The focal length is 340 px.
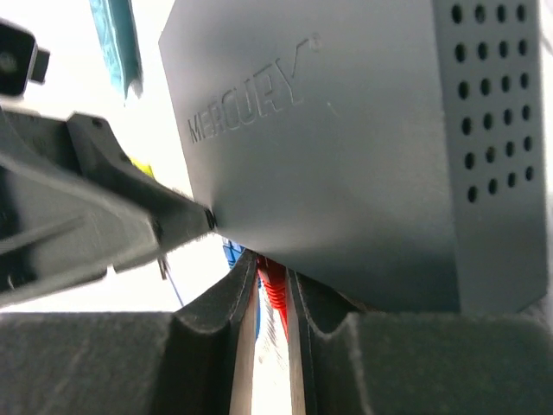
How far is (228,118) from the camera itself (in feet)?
0.379

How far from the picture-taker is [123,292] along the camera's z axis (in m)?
0.679

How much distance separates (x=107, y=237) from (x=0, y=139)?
6.9 centimetres

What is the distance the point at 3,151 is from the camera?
139 millimetres

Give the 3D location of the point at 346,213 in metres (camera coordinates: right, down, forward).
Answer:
(0.015, 0.000, 0.073)

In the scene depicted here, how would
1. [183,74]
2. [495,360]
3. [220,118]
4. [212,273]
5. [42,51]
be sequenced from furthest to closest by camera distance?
1. [212,273]
2. [42,51]
3. [183,74]
4. [220,118]
5. [495,360]

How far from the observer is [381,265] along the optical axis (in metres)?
0.068

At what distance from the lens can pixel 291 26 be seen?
0.074m

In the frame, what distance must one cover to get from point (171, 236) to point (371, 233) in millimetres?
119

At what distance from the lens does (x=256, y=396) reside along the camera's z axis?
0.275 metres

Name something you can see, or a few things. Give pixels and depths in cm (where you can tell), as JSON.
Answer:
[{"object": "blue plug", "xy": [232, 252]}, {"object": "red plug", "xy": [274, 293], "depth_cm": 13.8}]

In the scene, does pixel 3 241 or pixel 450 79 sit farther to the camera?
pixel 3 241

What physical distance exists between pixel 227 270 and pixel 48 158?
0.134 m

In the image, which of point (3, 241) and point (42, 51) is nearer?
point (3, 241)

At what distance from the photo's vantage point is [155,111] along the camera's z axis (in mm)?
343

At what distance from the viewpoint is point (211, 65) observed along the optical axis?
0.117m

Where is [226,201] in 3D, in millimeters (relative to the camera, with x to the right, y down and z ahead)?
(-20, -4, 138)

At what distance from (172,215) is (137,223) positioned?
0.037m
